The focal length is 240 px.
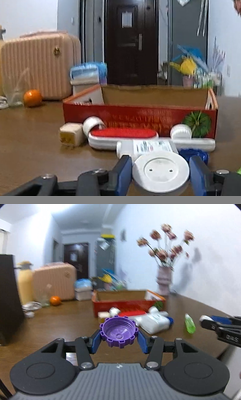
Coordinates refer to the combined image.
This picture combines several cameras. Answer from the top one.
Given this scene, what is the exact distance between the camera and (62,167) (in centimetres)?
37.5

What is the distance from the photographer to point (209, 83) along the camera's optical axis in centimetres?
210.4

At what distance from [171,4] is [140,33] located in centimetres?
188.0

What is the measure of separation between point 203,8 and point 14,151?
3.174 m

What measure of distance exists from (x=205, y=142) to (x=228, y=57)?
1.835 m

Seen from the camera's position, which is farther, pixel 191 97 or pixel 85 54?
pixel 85 54

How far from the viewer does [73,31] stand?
3543 millimetres

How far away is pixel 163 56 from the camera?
4955 mm

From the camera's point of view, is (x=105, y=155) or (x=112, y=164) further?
(x=105, y=155)

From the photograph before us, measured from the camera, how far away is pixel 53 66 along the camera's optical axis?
0.807 meters

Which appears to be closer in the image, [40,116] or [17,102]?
[40,116]

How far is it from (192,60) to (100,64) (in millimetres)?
2231

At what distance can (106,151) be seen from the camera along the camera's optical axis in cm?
43.0

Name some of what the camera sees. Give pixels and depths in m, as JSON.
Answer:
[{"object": "white disc", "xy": [161, 174], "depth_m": 0.134}]

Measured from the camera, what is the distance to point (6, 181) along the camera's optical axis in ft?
1.075

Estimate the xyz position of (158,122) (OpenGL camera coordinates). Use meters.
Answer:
(0.074, -0.047, -0.461)

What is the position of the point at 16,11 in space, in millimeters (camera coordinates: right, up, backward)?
(-1509, 1209, -2993)

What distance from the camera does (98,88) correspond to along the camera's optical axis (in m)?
0.705
